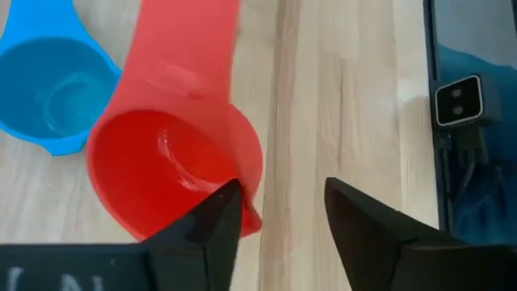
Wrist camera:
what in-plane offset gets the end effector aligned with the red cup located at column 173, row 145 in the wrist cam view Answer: Move 5.3 cm to the left and 1.3 cm up.
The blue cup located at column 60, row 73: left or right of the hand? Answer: Going by the photo, left.
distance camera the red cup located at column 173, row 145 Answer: It's roughly 12.9 cm from the lens.
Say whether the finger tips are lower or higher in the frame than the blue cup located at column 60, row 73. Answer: In the frame, the finger tips appear lower than the blue cup located at column 60, row 73.
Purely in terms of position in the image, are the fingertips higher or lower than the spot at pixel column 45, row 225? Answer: In the image, the fingertips appear higher than the spot at pixel column 45, row 225.
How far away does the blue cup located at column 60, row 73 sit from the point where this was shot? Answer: Roughly 18.3 cm from the viewpoint.
